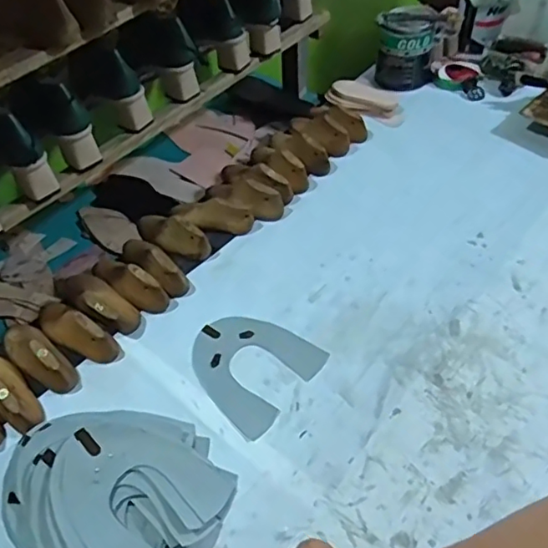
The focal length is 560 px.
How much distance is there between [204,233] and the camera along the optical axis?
859mm

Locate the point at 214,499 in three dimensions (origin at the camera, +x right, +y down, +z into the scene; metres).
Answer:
(-0.066, 0.251, 0.625)

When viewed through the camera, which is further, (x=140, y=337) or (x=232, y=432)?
(x=140, y=337)

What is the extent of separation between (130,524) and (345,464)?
0.811 ft

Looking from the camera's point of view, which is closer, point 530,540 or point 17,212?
point 530,540

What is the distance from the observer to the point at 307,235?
35.50 inches

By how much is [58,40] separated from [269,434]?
57.4 cm

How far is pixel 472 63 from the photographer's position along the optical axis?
118.5cm

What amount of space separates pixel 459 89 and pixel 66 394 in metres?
0.942

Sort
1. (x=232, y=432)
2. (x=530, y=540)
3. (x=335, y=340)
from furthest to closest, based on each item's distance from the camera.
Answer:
1. (x=335, y=340)
2. (x=232, y=432)
3. (x=530, y=540)

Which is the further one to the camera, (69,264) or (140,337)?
(69,264)

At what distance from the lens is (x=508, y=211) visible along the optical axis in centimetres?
89.7

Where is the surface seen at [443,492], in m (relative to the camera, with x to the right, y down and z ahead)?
(0.190, 0.245, 0.632)

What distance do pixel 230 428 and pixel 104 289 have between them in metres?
0.279

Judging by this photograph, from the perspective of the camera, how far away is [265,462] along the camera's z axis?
665mm

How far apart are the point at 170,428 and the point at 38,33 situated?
532 millimetres

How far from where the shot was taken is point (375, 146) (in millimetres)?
1056

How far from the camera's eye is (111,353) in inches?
30.03

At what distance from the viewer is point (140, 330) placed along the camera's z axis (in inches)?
31.23

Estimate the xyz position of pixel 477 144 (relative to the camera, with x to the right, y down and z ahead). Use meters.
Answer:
(0.384, -0.244, 1.062)

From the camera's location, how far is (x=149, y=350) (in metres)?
0.774

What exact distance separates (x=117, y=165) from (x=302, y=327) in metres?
0.678

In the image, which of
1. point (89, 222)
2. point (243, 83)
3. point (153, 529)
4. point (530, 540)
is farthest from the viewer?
point (243, 83)
